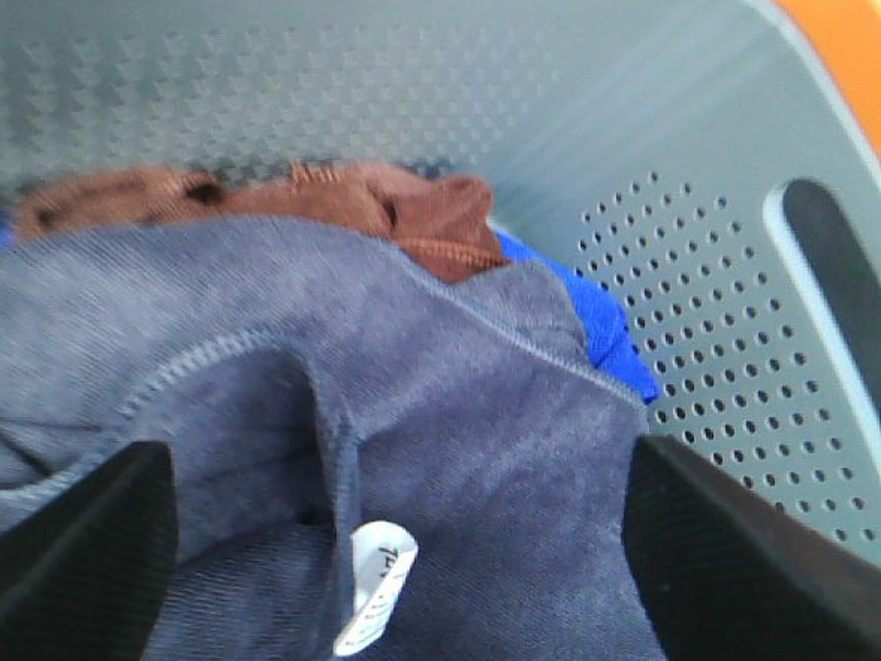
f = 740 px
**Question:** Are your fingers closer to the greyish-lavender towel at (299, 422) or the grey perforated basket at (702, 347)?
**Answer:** the greyish-lavender towel

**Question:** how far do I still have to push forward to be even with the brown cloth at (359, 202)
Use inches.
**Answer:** 6.2 inches

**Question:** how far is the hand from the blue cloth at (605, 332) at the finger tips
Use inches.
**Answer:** 8.6 inches

